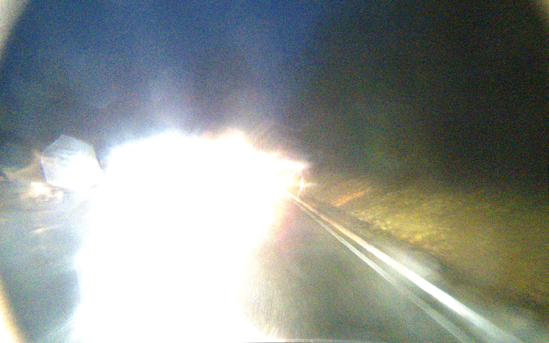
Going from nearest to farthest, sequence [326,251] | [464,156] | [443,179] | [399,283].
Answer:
[399,283], [326,251], [443,179], [464,156]

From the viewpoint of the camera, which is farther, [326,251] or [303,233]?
[303,233]

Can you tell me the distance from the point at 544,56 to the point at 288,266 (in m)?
9.22

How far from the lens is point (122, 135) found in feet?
188

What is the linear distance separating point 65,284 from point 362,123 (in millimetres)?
26037

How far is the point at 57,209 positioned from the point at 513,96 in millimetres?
16511

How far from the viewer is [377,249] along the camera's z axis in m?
9.04

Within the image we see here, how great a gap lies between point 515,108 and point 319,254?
841cm

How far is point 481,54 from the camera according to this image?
14269mm

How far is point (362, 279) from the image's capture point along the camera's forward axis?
6993 millimetres

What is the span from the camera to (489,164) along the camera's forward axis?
12710 millimetres

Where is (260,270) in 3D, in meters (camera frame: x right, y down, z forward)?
(-0.29, 1.54, 7.33)

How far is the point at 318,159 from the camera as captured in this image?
54163mm

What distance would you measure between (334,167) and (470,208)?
3269 cm

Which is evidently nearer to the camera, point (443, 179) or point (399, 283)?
point (399, 283)

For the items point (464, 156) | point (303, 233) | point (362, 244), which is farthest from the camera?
point (464, 156)

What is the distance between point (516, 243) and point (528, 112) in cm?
642

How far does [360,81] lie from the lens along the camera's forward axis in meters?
29.3

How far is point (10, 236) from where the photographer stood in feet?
32.6

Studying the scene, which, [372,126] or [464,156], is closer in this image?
[464,156]

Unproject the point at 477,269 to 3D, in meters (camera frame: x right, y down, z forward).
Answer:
(3.10, 1.51, 7.22)

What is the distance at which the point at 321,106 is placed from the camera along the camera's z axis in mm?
35611

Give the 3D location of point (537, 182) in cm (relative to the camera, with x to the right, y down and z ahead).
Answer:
(508, 25, 908)
